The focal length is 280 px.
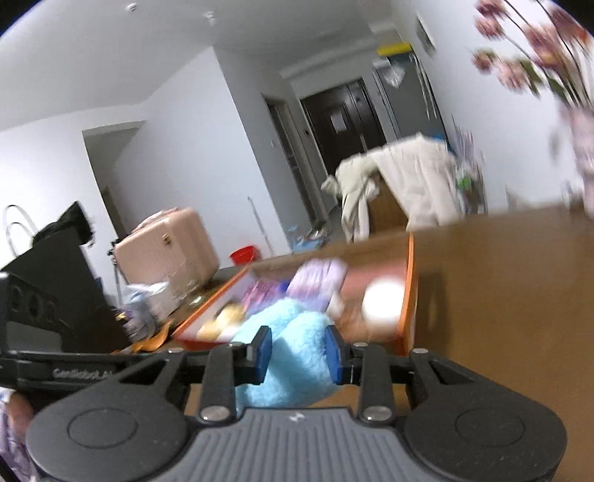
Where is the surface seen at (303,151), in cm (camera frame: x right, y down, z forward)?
(7.7, -181.6, 401.5)

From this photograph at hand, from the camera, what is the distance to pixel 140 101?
275.2 centimetres

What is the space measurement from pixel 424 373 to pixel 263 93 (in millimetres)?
3875

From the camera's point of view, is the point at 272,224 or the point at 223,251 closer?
the point at 272,224

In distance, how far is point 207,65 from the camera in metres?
2.346

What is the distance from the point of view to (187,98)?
2.600 m

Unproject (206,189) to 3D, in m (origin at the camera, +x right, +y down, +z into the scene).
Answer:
(-1.080, -0.937, 3.060)

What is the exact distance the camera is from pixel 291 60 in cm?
347.1

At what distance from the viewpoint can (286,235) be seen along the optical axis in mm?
3038

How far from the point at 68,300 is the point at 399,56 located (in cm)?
321.8

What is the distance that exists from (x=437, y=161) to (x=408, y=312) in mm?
916

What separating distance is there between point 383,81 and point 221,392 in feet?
10.217

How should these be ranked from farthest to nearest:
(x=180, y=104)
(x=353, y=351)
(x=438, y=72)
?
(x=180, y=104) → (x=438, y=72) → (x=353, y=351)

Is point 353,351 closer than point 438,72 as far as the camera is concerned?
Yes

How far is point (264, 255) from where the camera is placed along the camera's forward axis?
3234 millimetres

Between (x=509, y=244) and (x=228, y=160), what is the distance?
2915 millimetres

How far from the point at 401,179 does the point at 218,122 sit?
2.422m

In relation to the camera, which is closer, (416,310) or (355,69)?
(416,310)

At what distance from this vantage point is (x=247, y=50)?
8.772 feet

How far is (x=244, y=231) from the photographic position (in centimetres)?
316.5

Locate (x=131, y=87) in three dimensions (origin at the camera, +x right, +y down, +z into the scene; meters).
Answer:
(-1.960, -2.133, 2.281)

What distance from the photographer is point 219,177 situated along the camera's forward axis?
293.6 cm

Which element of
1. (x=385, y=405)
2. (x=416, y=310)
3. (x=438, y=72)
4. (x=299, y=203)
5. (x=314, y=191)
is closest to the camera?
(x=385, y=405)
